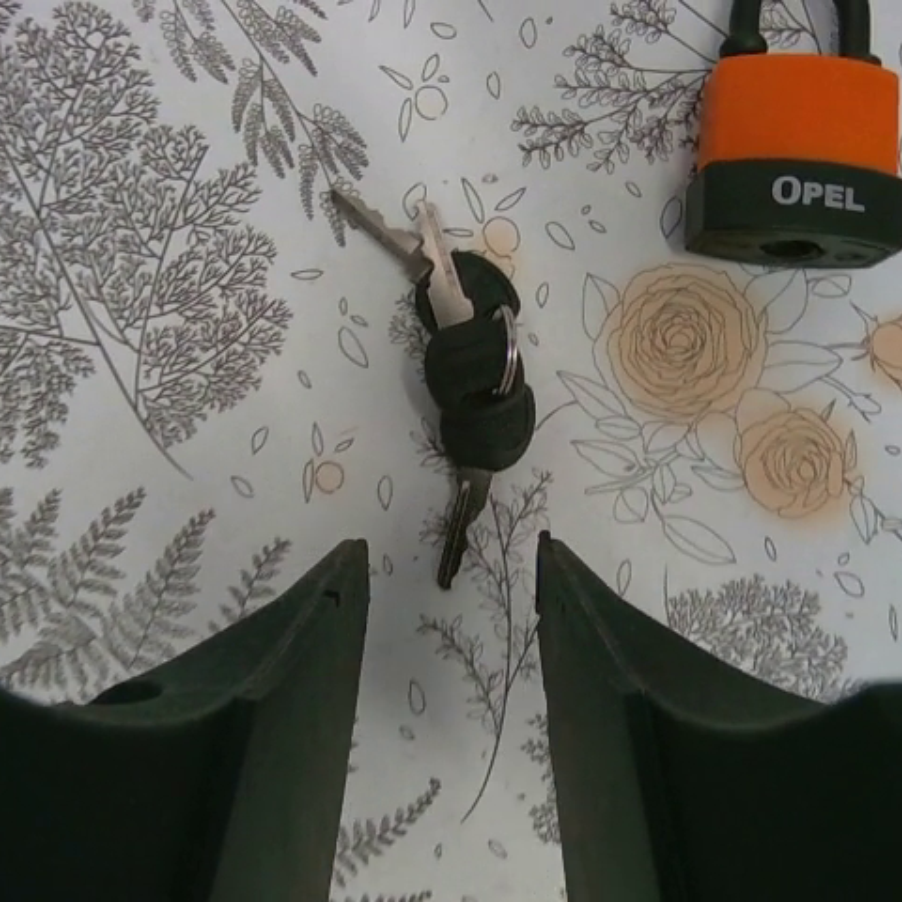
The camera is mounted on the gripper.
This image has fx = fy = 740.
### Suppose the robot wants the padlock dead centre in its view. Should it rotate the camera left or right?
right

### Treated as a south-up map, would the padlock lie to the north of the thin key at pixel (470, 502)?
no

### After a horizontal flip of the image, would the padlock sit on the left side of the thin key at pixel (470, 502)?
yes

